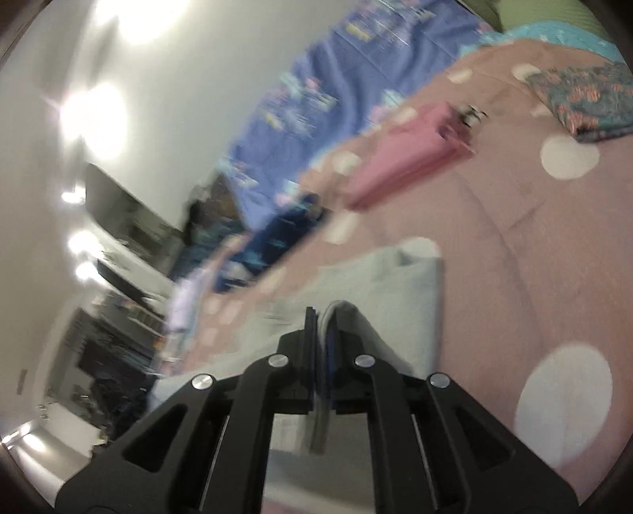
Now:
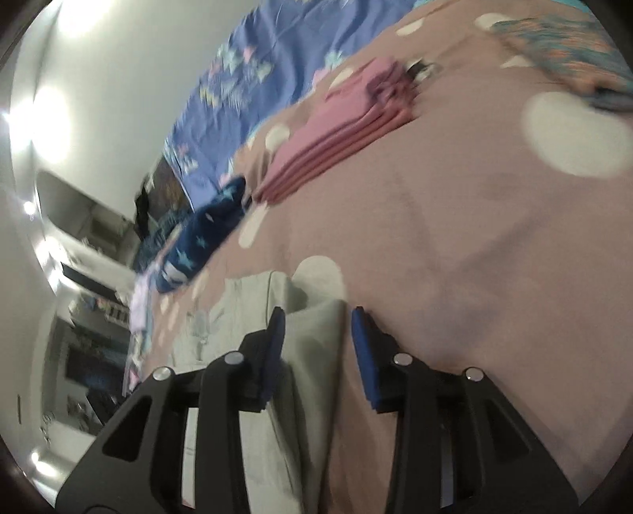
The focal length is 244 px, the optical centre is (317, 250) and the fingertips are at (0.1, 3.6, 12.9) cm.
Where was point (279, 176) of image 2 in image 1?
[372, 189]
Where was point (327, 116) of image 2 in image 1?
[404, 148]
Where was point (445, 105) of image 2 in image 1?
[493, 146]
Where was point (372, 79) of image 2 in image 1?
[440, 121]
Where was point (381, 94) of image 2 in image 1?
[448, 134]
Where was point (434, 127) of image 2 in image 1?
[488, 161]
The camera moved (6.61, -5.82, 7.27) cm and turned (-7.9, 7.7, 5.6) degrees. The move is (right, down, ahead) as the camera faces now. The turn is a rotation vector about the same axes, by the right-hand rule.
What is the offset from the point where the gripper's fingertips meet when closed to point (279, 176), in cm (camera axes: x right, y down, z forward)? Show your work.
Match in image 1: (372, 189)
Lens distortion: too large to triangulate
Estimated depth ≈ 26.2 cm
Right of the camera ≈ -4.2 cm
Down from the camera ≈ -8.3 cm
From the fingertips = (right, down, depth) - fingertips = (-4.2, -8.3, 26.2) - (0.1, 3.6, 12.9) = (-4.3, -11.9, 13.3) cm
If I closed now, would that point be between the fingertips? no
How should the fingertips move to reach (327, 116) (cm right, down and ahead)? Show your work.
Match in image 1: (404, 148)
Lens distortion: too large to triangulate
Estimated depth ≈ 25.8 cm
Right of the camera ≈ 1.3 cm
Down from the camera ≈ -15.9 cm
From the fingertips = (right, down, depth) - fingertips = (1.3, -15.9, 25.8) - (0.1, 3.6, 12.9) = (1.2, -19.5, 12.9) cm
If I closed now, would that point be between the fingertips? no
